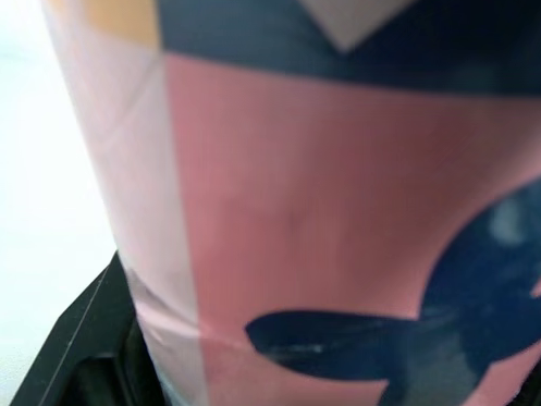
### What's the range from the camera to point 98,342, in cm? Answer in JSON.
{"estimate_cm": 6.2}

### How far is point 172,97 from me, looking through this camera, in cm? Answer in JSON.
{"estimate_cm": 4.8}

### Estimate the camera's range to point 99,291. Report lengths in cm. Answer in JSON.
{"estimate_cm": 6.9}

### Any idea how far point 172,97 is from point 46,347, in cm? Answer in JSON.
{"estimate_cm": 4.1}

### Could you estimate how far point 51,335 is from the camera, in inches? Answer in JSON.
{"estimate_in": 2.5}

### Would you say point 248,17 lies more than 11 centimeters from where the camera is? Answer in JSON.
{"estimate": false}

